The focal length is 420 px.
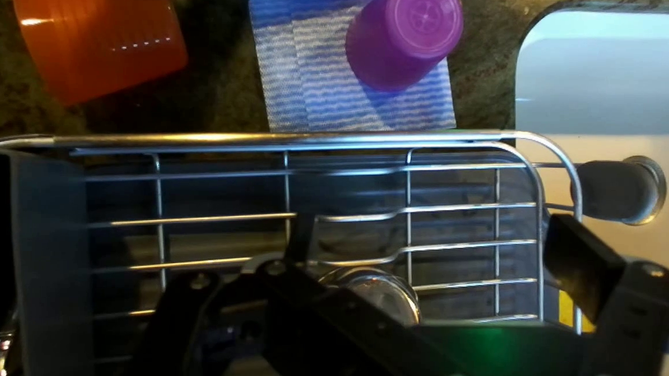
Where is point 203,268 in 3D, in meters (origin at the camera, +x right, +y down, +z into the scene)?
(-0.093, 0.058, 0.309)

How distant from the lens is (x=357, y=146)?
0.25m

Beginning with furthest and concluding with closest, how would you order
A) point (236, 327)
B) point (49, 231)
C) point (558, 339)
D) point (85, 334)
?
1. point (85, 334)
2. point (49, 231)
3. point (236, 327)
4. point (558, 339)

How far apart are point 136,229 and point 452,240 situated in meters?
0.23

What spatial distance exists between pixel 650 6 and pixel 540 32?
0.365 feet

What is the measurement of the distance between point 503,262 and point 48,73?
0.34 meters

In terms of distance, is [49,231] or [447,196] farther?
[447,196]

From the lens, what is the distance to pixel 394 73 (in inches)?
12.24

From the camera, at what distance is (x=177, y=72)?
0.33m

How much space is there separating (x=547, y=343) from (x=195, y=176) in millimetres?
252

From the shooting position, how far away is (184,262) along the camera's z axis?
29.7 cm

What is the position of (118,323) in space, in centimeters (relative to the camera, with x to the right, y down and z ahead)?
(-14.5, 9.1, 29.3)

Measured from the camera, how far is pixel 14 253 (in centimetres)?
18.2

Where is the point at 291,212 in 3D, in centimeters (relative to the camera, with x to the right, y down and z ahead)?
(-3.1, 1.8, 31.6)

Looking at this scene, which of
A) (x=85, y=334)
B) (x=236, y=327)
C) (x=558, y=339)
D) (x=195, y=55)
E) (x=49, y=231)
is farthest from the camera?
(x=195, y=55)

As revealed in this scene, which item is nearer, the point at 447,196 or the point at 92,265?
the point at 92,265

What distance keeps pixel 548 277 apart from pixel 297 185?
0.21m

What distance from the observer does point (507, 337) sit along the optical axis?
0.09 m

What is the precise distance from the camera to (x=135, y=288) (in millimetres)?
295

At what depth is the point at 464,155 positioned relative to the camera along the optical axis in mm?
324

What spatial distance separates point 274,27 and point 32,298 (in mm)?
243

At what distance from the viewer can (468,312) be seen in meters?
0.33

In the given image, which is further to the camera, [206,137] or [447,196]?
[447,196]
